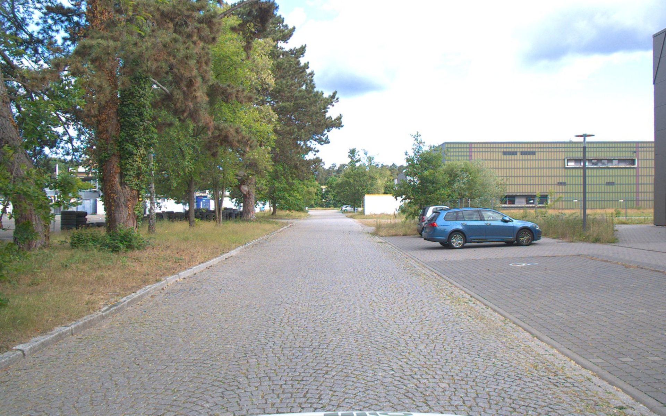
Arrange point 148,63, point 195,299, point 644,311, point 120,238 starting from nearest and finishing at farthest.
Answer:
point 644,311 → point 195,299 → point 148,63 → point 120,238

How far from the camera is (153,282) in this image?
36.8 ft

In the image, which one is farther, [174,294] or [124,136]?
[124,136]

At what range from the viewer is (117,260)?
39.3 ft

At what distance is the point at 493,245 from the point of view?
2201cm

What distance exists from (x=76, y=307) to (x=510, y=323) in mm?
6287

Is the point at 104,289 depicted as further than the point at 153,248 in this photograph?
No

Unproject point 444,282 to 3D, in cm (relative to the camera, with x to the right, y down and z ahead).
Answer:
(238, 166, 1261)

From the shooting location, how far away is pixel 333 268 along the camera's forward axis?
14325mm

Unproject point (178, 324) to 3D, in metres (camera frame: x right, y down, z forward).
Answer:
(-2.20, 1.56, 7.68)

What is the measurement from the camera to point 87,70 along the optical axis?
1072 cm

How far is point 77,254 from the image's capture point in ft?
42.9

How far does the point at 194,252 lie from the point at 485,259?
8.75 m

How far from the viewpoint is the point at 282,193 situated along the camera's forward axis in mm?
67885

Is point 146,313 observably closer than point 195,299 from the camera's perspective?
Yes

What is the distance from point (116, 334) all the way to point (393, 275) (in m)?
7.33

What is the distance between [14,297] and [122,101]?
7701mm

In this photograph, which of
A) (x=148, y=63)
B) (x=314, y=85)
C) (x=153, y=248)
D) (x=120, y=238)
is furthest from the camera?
(x=314, y=85)

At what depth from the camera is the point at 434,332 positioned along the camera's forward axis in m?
7.00

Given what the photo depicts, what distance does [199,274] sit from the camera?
13.8 m

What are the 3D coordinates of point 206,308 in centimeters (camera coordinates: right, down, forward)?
(-212, 158, 896)

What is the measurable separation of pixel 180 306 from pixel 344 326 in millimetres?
3261

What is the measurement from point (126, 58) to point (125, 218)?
5.34 m
